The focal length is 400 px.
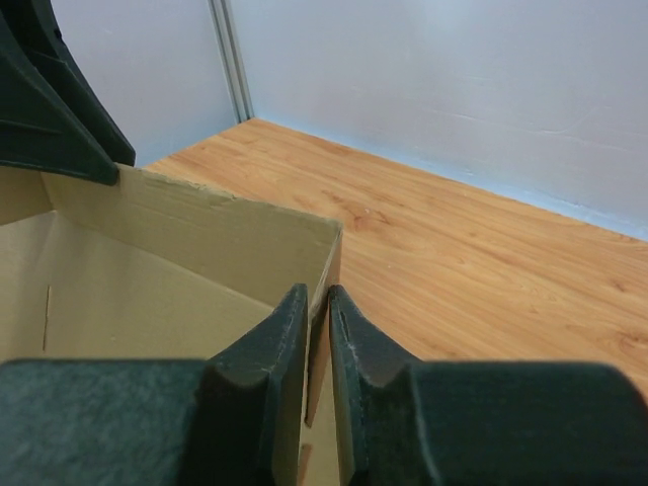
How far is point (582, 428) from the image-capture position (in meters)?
0.031

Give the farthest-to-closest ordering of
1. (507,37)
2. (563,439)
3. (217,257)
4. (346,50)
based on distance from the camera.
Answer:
(346,50) → (507,37) → (217,257) → (563,439)

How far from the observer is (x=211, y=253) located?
0.693 ft

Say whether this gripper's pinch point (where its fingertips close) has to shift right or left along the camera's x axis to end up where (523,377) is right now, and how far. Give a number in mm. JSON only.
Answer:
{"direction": "right", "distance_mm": 24}

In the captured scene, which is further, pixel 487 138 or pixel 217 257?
pixel 487 138

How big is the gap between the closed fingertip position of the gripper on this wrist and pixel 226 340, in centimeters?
8.4

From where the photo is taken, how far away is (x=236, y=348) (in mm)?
86

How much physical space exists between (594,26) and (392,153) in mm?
307

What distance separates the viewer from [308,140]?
0.731 meters

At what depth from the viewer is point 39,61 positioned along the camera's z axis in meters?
0.218

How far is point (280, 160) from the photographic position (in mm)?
676

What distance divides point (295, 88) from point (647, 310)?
2.048 feet

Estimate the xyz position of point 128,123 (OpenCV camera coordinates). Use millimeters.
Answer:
(-356, -217, 721)

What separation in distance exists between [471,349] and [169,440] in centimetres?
35.6

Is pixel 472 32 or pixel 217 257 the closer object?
pixel 217 257

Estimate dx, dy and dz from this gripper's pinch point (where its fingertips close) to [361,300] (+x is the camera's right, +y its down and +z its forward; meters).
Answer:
(0.048, 0.042, 0.257)

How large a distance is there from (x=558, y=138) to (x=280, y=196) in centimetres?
36.5

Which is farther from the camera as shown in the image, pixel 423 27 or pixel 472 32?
pixel 423 27

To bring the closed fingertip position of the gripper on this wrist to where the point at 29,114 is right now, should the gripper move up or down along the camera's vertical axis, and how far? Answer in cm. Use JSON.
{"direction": "up", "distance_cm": 8.5}

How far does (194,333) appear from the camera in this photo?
220 millimetres

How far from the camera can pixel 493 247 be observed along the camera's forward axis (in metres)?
0.448

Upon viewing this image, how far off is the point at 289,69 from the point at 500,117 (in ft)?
1.317

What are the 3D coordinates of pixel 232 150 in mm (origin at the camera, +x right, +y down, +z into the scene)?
(-165, -167, 731)

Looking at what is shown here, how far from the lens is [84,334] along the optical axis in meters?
0.258

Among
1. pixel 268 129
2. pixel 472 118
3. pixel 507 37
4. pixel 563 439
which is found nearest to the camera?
pixel 563 439

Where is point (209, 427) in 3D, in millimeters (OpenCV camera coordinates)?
(-10, 17, 36)

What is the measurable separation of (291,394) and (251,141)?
722 mm
